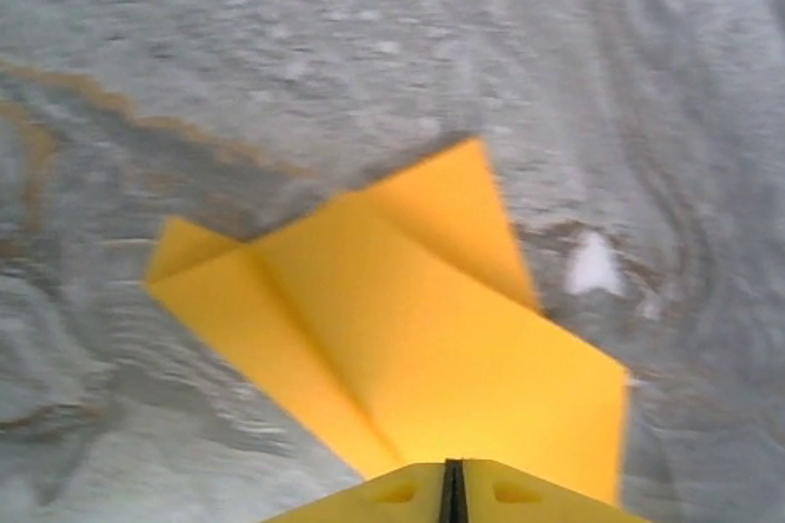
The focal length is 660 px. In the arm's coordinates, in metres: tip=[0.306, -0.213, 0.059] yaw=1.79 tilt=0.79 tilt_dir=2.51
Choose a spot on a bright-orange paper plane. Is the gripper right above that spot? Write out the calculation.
Bright-orange paper plane: at (381, 316)
Spot straight below the gripper: (310, 432)
Offset right in the image ≈ 0.015 m
Offset up in the image ≈ 0.022 m
Image right, in the arm's axes = (cos(yaw), sin(yaw)) = (cos(1.79), sin(1.79)) = (-0.217, 0.976)
Image up, in the arm's axes = (-sin(yaw), cos(yaw)) = (-0.976, -0.217)
Move = offset right × image right + offset up × image up = 0.015 × (-0.217, 0.976) + 0.022 × (-0.976, -0.217) = (-0.025, 0.010) m
Target = tip + move = (0.306, -0.213) + (-0.025, 0.010) = (0.281, -0.203) m
Length of the move = √((-0.025)² + 0.010²) = 0.027 m
Lined up (within 0.02 m)? 0.027 ≥ 0.02, so no
